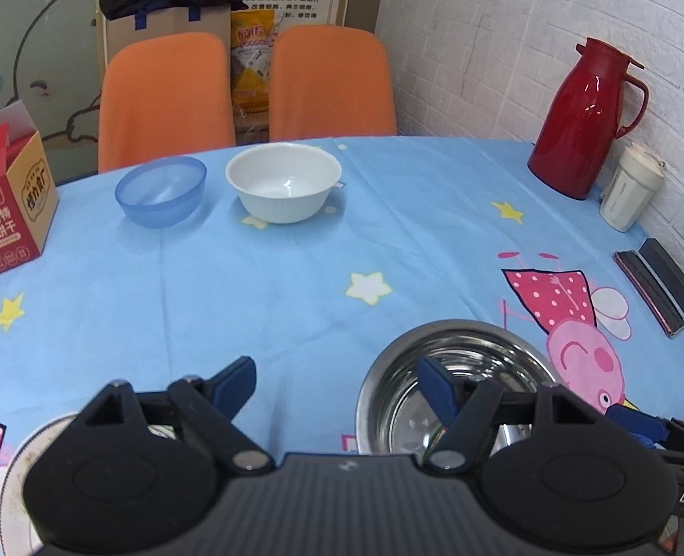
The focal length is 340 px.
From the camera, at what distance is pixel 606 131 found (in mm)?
385

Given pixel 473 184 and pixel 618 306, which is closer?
pixel 618 306

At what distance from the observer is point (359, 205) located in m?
0.362

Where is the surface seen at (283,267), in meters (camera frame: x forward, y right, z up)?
(0.286, -0.050, 0.009)

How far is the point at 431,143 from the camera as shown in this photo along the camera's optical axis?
517 millimetres

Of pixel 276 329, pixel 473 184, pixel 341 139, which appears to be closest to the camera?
pixel 276 329

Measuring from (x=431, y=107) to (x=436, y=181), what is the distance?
666mm

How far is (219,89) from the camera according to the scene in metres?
0.671

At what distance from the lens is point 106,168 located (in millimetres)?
665

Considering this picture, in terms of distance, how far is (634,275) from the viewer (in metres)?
0.337

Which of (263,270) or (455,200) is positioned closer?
(263,270)

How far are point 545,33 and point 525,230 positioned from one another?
0.526 meters

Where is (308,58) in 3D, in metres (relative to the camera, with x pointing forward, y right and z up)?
(0.750, -0.094, 0.582)

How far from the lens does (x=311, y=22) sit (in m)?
1.019

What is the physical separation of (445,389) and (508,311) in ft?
0.672

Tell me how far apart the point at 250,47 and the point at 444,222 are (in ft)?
3.339

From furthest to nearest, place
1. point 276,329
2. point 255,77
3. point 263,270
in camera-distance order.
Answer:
point 255,77 → point 263,270 → point 276,329

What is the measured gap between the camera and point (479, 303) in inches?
11.07

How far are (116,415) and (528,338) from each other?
293 mm

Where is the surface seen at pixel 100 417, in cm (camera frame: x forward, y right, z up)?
(6.8, -6.7, -3.8)

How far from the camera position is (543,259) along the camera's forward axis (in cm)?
34.1

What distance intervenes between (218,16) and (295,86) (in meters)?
0.416

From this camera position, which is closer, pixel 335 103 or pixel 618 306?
pixel 618 306
